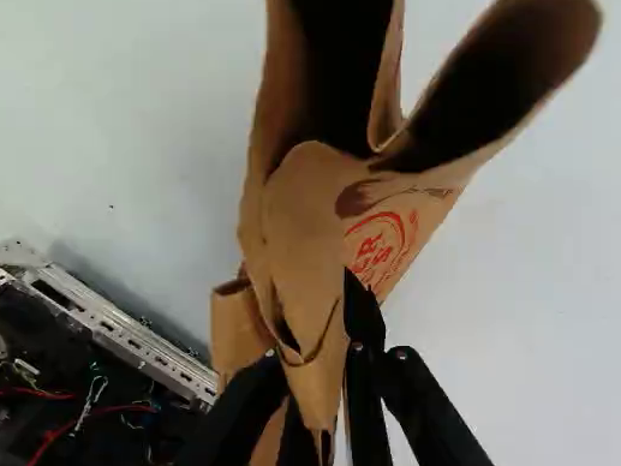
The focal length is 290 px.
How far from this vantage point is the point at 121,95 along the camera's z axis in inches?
18.38

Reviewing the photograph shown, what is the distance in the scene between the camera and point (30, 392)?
42.6 centimetres

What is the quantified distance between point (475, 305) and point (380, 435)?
0.574 metres

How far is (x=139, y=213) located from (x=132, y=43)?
25.6cm

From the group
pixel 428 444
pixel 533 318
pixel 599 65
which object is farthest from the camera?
pixel 533 318

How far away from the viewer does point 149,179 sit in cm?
50.1

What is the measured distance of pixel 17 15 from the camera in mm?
435

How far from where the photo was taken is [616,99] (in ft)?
1.424

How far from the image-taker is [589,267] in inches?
20.77

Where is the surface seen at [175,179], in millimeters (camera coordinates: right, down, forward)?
(-223, -89, 502)

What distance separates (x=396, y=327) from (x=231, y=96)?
0.527 metres

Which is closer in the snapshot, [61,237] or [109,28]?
[109,28]

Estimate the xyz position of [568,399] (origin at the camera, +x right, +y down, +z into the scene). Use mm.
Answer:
(623, 403, 629)

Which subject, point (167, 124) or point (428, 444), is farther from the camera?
point (167, 124)

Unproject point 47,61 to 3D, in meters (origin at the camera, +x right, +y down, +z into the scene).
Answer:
(-0.392, -0.256, 0.454)

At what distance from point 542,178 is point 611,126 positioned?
0.141 meters

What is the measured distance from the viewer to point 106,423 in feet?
1.472

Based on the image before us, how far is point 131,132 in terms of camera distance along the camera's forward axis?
18.97 inches

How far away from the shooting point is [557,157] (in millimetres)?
469

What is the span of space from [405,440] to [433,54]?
832mm

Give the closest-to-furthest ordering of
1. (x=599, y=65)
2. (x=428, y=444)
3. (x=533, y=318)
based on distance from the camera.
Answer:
(x=428, y=444), (x=599, y=65), (x=533, y=318)

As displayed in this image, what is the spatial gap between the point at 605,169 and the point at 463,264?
302mm

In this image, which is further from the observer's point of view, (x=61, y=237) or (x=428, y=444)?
(x=61, y=237)
